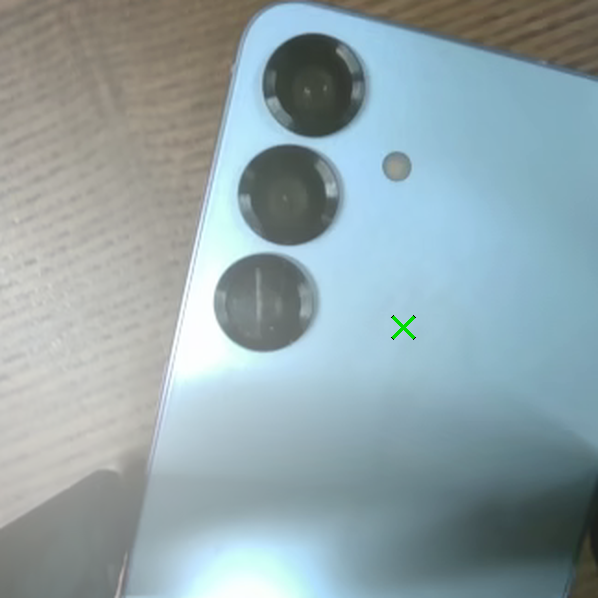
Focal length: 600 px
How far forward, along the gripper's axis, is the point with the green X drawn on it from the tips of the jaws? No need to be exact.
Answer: I'd say 10 mm.
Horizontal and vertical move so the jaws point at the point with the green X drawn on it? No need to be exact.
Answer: Move 6 mm right and 27 mm up.
